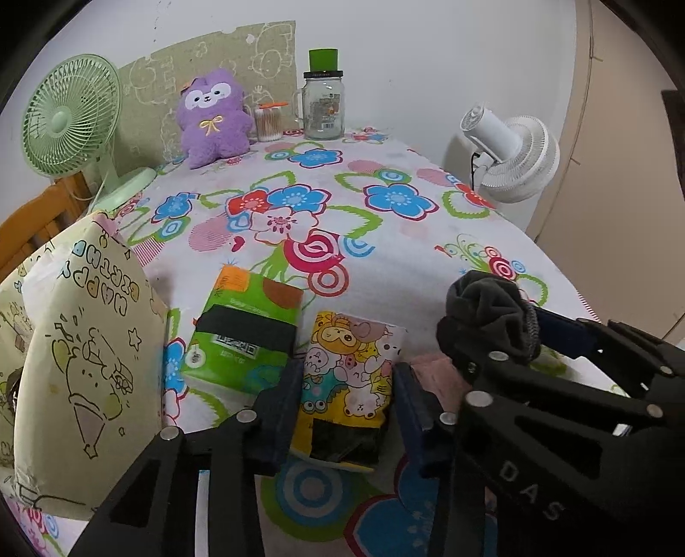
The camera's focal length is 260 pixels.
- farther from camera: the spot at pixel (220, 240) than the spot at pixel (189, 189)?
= nope
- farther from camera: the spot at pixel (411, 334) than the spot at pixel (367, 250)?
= nope
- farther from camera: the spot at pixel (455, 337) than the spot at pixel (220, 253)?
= nope
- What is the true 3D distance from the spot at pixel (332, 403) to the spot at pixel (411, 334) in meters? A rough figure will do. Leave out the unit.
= 0.07
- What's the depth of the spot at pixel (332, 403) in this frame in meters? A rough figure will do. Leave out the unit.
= 0.11
